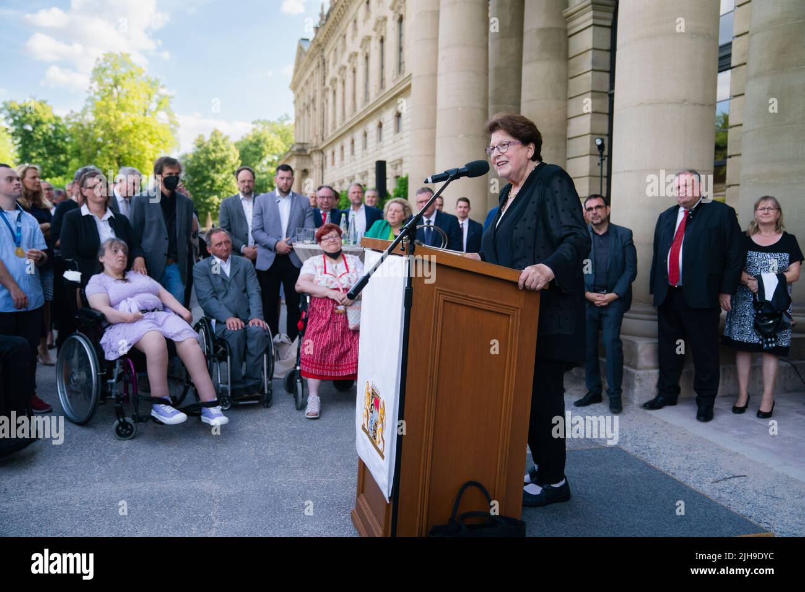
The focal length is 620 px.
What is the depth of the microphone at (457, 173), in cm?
292.0
